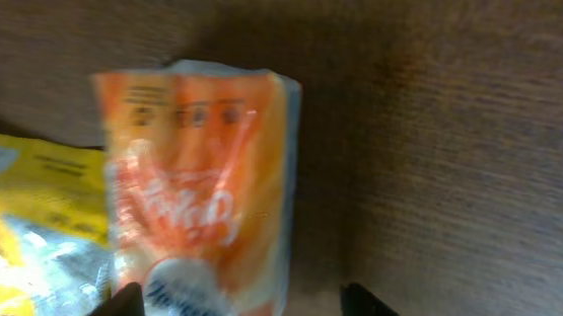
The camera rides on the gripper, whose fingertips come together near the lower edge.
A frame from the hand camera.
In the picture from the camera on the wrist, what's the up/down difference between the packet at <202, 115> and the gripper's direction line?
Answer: 5.3 cm up
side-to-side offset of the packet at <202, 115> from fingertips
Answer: 0.8 cm to the left
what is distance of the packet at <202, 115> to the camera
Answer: 7.6 cm
